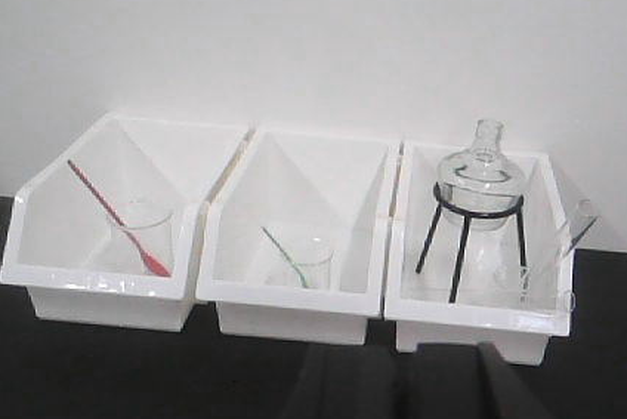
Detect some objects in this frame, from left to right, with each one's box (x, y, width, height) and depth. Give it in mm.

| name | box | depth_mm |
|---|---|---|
| white plastic bin | [0, 114, 248, 216] | 645 |
| clear beaker | [102, 200, 71, 75] | 679 |
| white plastic bin | [197, 129, 202, 216] | 784 |
| clear beaker | [262, 227, 72, 63] | 644 |
| white plastic bin | [384, 142, 190, 222] | 590 |
| clear glass flask | [438, 120, 88, 111] | 620 |

